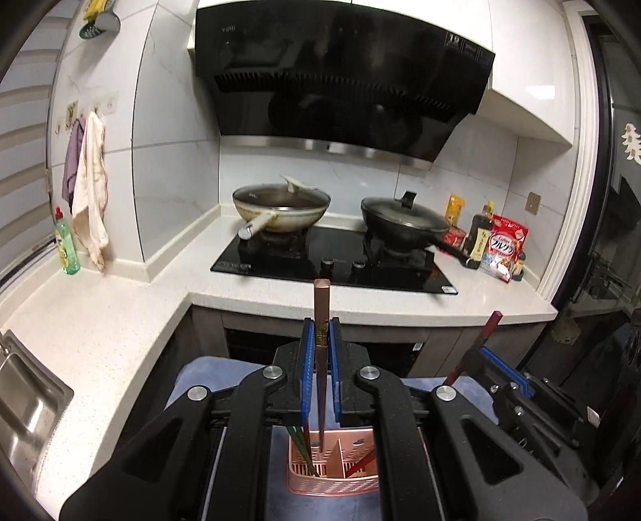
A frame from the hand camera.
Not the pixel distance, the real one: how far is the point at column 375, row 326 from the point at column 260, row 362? 14.3 inches
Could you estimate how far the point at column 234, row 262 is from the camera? 27.5 inches
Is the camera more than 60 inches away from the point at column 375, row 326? no
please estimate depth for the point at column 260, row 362 27.2 inches
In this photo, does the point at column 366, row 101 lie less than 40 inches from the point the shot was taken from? yes
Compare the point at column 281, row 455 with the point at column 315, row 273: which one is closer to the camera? the point at column 281, row 455
